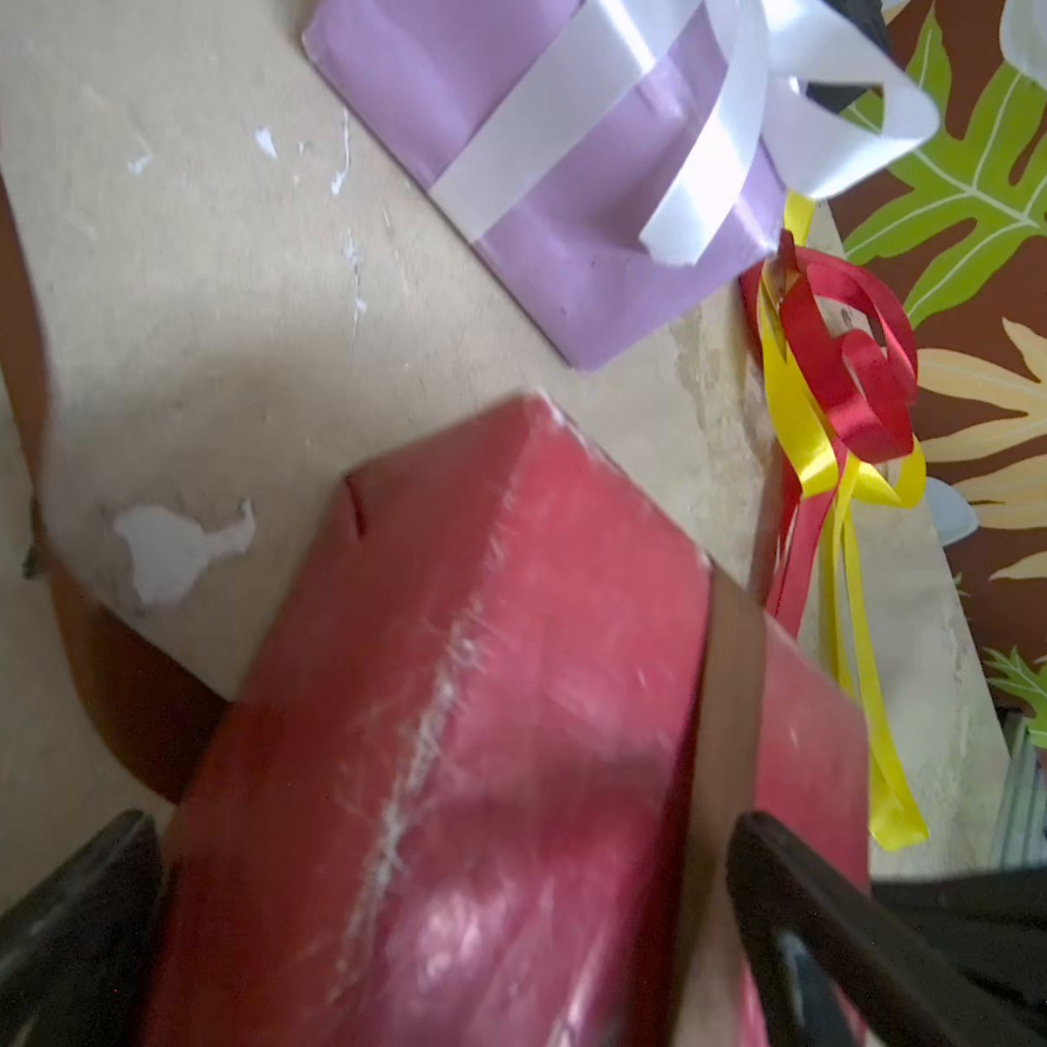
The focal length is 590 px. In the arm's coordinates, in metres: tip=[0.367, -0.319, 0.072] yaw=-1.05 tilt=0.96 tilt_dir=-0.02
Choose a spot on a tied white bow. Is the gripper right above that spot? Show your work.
Tied white bow: pixel (792, 45)
Spot straight below the gripper: (454, 850)
Offset right in the picture ≈ 0.086 m
Offset up in the picture ≈ 0.187 m
Picture right, in the arm's axes = (cos(yaw), sin(yaw)) = (cos(-1.05), sin(-1.05)) = (0.498, -0.867)
Picture up, in the arm's axes = (-sin(yaw), cos(yaw)) = (0.867, 0.498)
Move = offset right · picture right + offset up · picture up = 0.086 · (0.498, -0.867) + 0.187 · (0.867, 0.498) = (0.205, 0.019) m
Target = tip + move = (0.367, -0.319) + (0.205, 0.019) = (0.572, -0.300) m
Distance to move = √(0.205² + 0.019²) = 0.206 m
Lined up (within 0.02 m)? 0.206 ≥ 0.02, so no
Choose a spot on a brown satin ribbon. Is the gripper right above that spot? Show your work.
Brown satin ribbon: pixel (123, 681)
Spot straight below the gripper: (454, 850)
Offset right in the picture ≈ -0.045 m
Offset up in the picture ≈ 0.026 m
Picture right, in the arm's axes = (cos(yaw), sin(yaw)) = (cos(-1.05), sin(-1.05)) = (0.498, -0.867)
Picture up, in the arm's axes = (-sin(yaw), cos(yaw)) = (0.867, 0.498)
Move = offset right · picture right + offset up · picture up = -0.045 · (0.498, -0.867) + 0.026 · (0.867, 0.498) = (0.000, 0.052) m
Target = tip + move = (0.367, -0.319) + (0.000, 0.052) = (0.367, -0.267) m
Distance to move = √(0.000² + 0.052²) = 0.052 m
Lined up (within 0.02 m)? 0.052 ≥ 0.02, so no
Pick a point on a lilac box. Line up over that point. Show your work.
Lilac box: pixel (426, 63)
Spot straight below the gripper: (454, 850)
Offset right in the picture ≈ 0.002 m
Offset up in the picture ≈ 0.183 m
Picture right, in the arm's axes = (cos(yaw), sin(yaw)) = (cos(-1.05), sin(-1.05)) = (0.498, -0.867)
Picture up, in the arm's axes = (-sin(yaw), cos(yaw)) = (0.867, 0.498)
Move = offset right · picture right + offset up · picture up = 0.002 · (0.498, -0.867) + 0.183 · (0.867, 0.498) = (0.160, 0.089) m
Target = tip + move = (0.367, -0.319) + (0.160, 0.089) = (0.527, -0.230) m
Distance to move = √(0.160² + 0.089²) = 0.183 m
Lined up before moving (within 0.02 m)? 0.183 ≥ 0.02, so no
